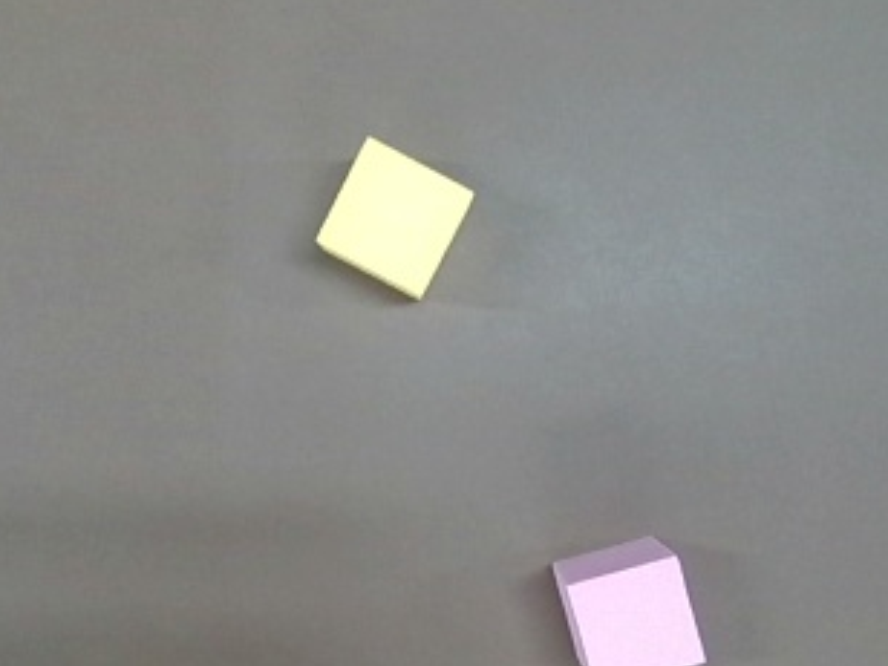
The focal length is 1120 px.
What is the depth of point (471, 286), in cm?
63.2
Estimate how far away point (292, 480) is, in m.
0.648
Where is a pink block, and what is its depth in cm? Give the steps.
Pixel: (627, 592)
Edge pixels: (572, 628), (686, 597)
Size in the image = √((686 − 572)² + (628 − 597)²) = 118 px
Actual size ≈ 6.1 cm
Distance = focal length × actual size ÷ size in the image = 1120 × 6.1 ÷ 118 = 57.9 cm
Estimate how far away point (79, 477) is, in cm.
65.4
